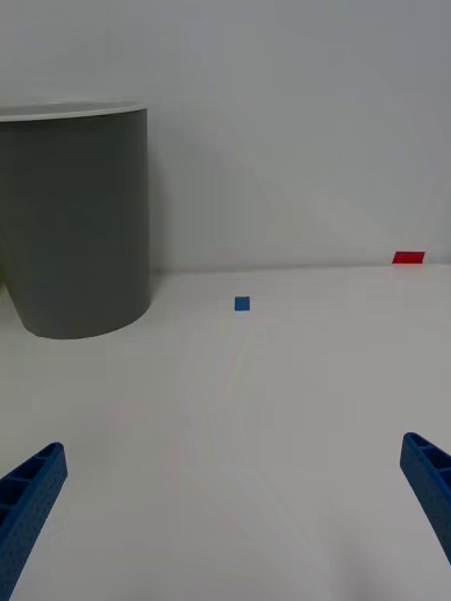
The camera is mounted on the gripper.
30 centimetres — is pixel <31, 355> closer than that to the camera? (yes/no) No
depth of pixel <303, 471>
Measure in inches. 12.9 inches
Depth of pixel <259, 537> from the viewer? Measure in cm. 28.1 centimetres
